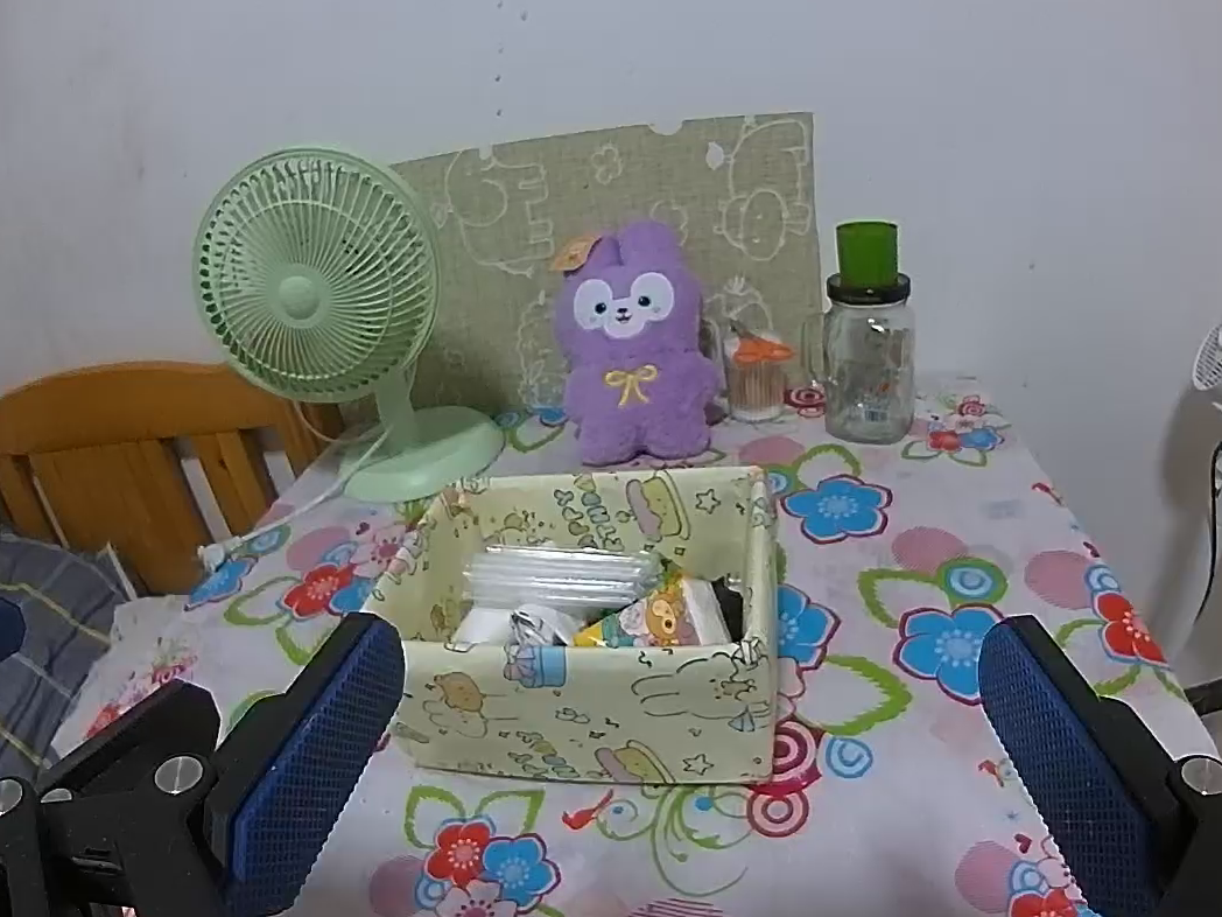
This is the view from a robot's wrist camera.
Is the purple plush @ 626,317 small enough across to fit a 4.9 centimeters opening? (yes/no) no
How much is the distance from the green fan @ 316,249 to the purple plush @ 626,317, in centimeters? 26.8 centimeters
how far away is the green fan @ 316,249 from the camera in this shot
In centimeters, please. 47.4 centimeters
